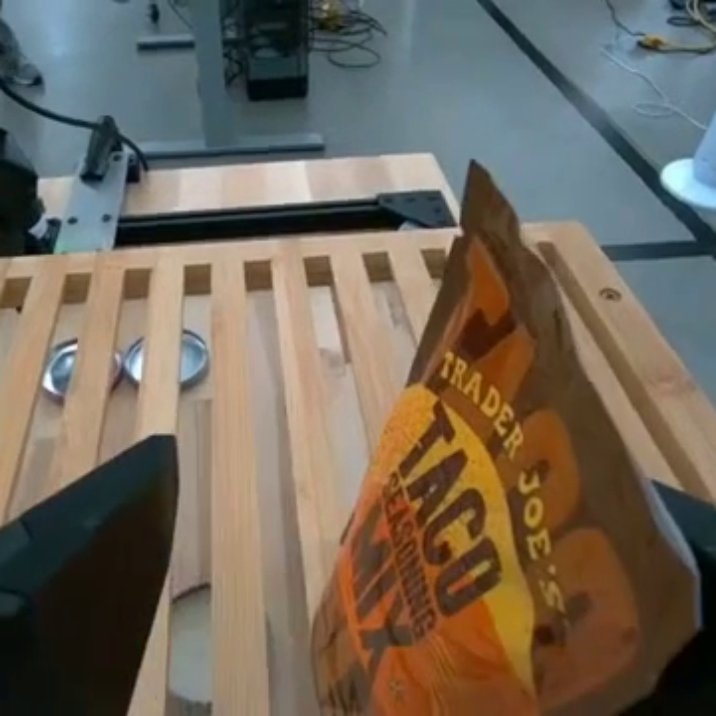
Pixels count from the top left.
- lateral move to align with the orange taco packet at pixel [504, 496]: right: 18 millimetres
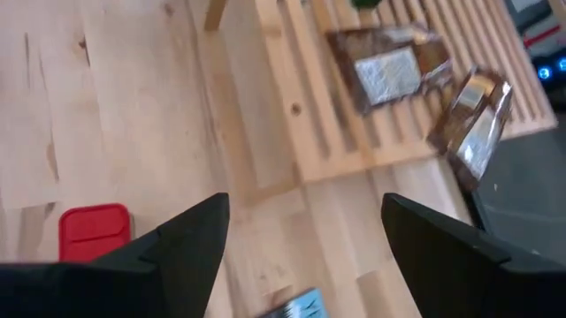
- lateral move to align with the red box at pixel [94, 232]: left: 155 millimetres
